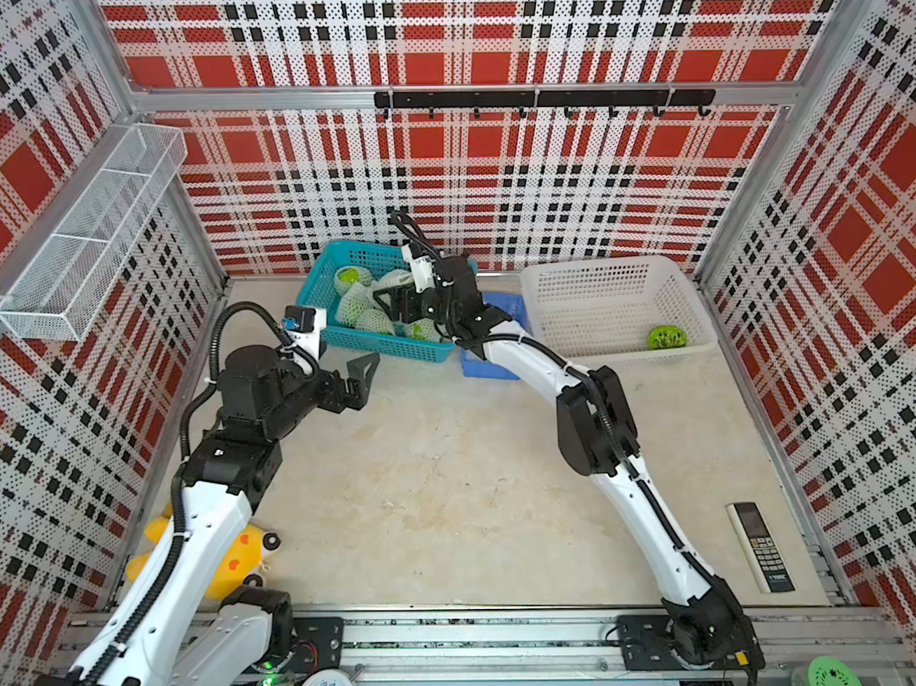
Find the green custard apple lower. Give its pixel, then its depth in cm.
(660, 337), 103.0 cm
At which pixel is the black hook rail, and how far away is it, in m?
(391, 99), 0.897 m
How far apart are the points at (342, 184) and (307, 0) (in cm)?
35.4
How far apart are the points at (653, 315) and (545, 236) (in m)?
0.30
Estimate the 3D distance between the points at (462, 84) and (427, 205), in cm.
28.4
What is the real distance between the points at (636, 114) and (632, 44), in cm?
13.4
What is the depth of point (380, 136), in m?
1.00
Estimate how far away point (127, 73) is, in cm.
88.0
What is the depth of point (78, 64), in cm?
81.2
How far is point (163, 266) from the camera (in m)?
1.05
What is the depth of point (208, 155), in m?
1.02
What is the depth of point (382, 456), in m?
0.95
